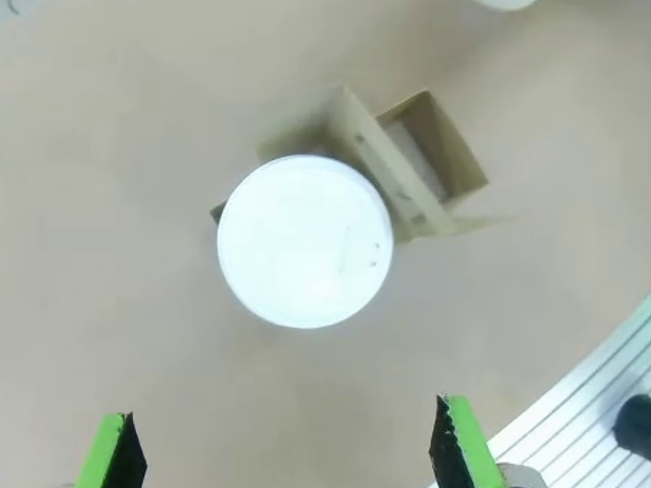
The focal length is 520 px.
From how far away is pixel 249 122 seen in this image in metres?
0.440

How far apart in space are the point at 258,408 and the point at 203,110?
0.265 m

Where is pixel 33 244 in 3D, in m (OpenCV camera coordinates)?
(-0.262, -0.003, 0.416)

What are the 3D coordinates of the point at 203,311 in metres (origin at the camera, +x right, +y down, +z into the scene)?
(-0.103, 0.057, 0.430)

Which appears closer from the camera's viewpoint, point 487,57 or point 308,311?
point 308,311

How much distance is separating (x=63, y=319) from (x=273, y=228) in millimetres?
271

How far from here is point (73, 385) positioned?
1.360 ft

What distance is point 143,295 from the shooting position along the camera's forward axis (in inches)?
16.73

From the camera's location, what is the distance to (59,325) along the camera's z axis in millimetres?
416

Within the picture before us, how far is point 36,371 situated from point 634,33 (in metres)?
0.718

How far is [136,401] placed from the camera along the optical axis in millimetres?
420

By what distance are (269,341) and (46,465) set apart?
0.249 meters

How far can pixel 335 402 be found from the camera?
0.438 meters

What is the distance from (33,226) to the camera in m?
0.417

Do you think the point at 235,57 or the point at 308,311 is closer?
the point at 308,311

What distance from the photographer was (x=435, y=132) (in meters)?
0.420

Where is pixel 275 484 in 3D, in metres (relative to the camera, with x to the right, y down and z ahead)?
(-0.042, 0.215, 0.429)

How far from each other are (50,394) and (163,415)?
0.110m

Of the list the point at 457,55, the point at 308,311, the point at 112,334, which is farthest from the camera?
the point at 457,55

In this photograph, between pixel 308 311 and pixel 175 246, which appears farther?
pixel 175 246

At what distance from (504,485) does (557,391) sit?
1.907ft

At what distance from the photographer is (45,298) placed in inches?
16.36

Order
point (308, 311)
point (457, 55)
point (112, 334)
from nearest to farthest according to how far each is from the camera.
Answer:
1. point (308, 311)
2. point (112, 334)
3. point (457, 55)
